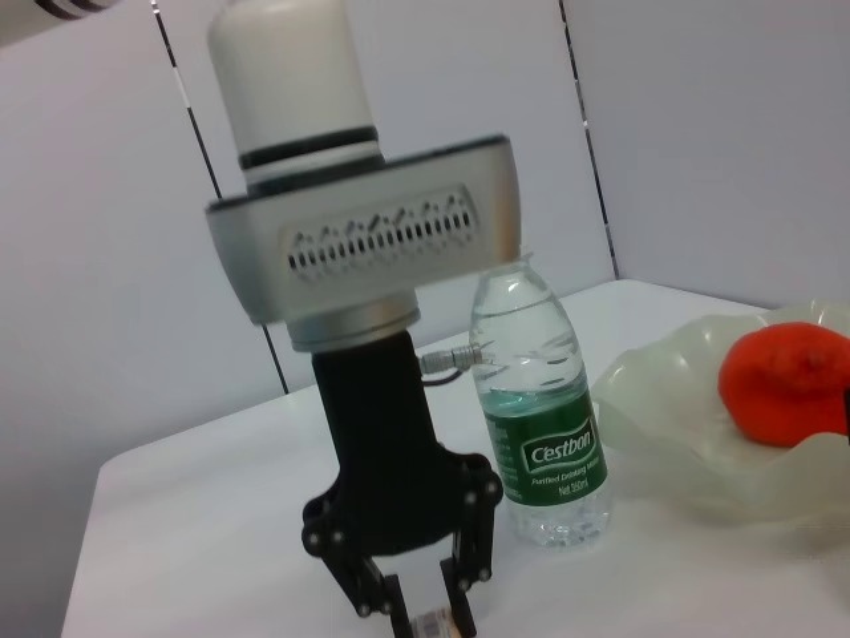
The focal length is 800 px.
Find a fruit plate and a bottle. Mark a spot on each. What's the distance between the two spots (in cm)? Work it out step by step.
Fruit plate: at (666, 418), depth: about 52.1 cm
Bottle: at (529, 375), depth: about 41.9 cm
Gap across the image: about 10.6 cm
Depth gap = 52.1 - 41.9 = 10.2 cm
Total distance = sqrt(gap across the image^2 + depth gap^2) = sqrt(10.6^2 + 10.2^2) = 14.7 cm
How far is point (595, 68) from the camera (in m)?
0.857
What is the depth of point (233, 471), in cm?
68.9
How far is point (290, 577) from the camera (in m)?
0.495
